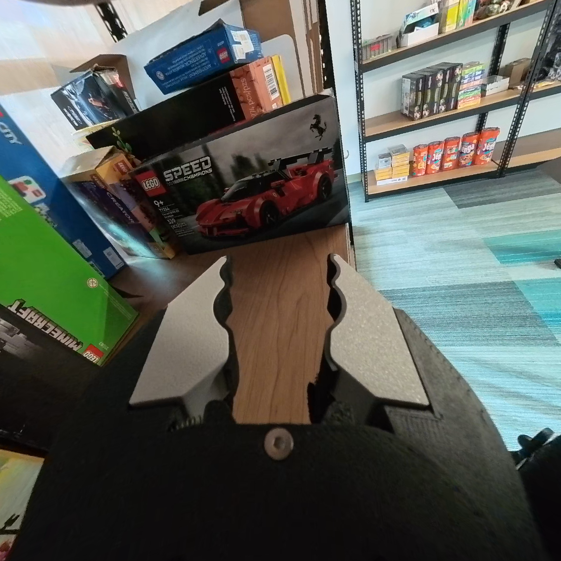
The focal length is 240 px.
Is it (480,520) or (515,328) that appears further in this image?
(515,328)

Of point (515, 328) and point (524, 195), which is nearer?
point (515, 328)

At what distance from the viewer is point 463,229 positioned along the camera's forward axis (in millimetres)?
1898

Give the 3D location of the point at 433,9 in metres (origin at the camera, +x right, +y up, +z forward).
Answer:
(1.130, 2.000, 1.738)

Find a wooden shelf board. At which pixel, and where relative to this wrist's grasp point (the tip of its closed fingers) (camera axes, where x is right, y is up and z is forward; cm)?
[273,334], offset (-0.7, -6.6, 7.0)

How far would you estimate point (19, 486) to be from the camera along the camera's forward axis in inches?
5.87

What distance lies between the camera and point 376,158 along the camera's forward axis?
2.81m

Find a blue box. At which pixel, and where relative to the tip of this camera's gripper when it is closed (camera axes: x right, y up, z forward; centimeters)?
(45, 182), offset (-30.2, 11.1, 15.1)

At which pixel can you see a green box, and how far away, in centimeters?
(45, 273), 21.8 centimeters

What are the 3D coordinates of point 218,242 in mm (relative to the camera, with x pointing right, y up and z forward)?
(-95, 59, 359)

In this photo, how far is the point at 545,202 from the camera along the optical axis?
6.109 feet

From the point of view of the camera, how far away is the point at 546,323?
123.8cm

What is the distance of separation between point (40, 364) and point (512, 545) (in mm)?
241

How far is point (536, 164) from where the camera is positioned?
2.15m

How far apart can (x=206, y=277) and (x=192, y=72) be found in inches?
16.31

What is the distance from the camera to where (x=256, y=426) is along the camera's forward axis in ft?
0.17

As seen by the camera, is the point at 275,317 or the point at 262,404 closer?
the point at 262,404

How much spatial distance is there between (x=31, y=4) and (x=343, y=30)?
254.9cm

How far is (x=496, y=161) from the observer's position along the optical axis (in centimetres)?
231.1

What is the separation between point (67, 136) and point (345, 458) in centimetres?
88.8
